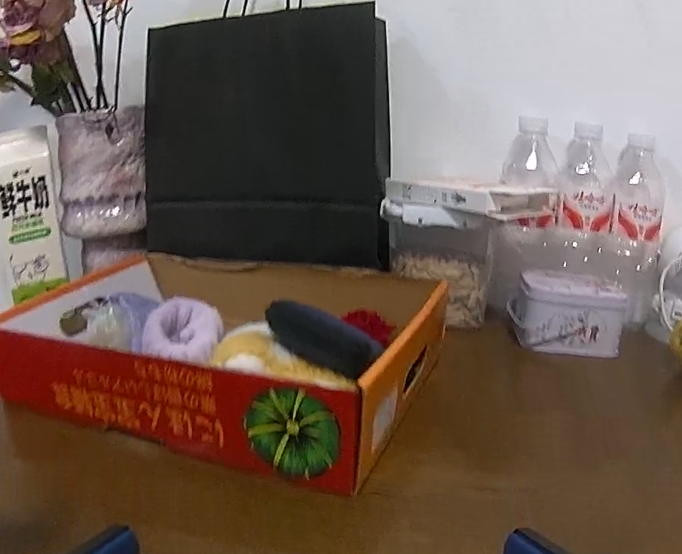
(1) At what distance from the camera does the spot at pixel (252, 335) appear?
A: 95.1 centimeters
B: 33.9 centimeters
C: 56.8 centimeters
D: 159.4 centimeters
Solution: B: 33.9 centimeters
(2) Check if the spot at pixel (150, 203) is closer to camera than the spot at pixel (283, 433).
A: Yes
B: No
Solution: B: No
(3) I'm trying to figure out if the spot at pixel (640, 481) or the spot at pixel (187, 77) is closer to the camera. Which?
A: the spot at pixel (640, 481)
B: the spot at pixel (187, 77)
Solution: A: the spot at pixel (640, 481)
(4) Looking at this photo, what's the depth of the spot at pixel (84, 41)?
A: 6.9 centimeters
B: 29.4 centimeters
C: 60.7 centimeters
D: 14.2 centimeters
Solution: C: 60.7 centimeters
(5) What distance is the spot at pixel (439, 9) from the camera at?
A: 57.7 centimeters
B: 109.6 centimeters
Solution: A: 57.7 centimeters
